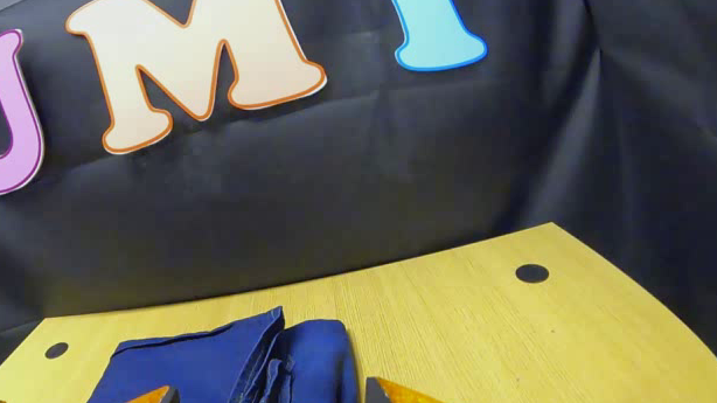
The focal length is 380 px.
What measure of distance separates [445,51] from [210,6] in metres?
0.38

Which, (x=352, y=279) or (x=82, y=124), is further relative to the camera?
(x=352, y=279)

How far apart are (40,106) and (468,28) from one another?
720 millimetres

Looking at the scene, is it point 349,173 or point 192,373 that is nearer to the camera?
point 192,373

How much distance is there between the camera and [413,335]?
1.584ft

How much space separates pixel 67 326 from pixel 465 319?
0.72 m

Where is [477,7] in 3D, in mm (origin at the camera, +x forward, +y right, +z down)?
(561, 233, -387)

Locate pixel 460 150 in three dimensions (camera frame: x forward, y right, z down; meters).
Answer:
(0.633, 0.181, -0.101)

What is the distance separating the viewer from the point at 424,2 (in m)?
0.54

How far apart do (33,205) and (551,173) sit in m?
0.98

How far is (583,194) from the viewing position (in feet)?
2.37

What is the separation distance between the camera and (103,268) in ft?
1.77

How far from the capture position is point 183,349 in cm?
44.0

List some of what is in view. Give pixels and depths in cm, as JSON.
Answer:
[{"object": "jeans", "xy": [190, 391], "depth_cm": 36.0}]

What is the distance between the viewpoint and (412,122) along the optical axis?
0.59 m

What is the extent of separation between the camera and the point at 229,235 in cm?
58.2

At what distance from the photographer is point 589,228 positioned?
0.74 m

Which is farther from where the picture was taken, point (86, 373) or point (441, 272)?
point (441, 272)
